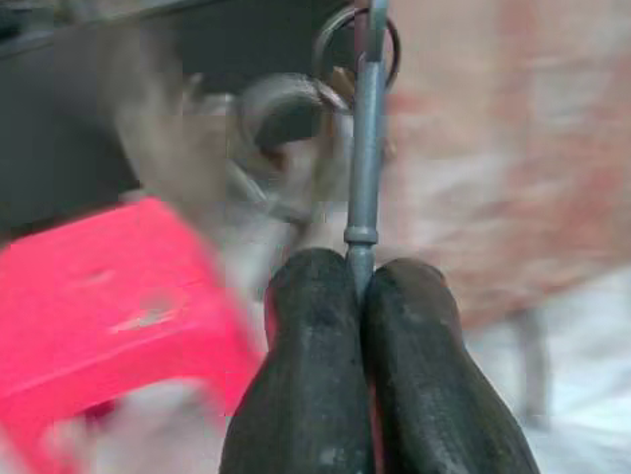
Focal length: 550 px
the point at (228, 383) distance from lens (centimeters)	64.4
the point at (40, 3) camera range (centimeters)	109.3
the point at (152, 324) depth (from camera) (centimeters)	58.3
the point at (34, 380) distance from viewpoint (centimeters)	55.7
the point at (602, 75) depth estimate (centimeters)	61.1
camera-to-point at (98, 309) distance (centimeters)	61.6
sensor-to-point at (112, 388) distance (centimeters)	59.3
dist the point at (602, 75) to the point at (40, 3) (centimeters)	102.3
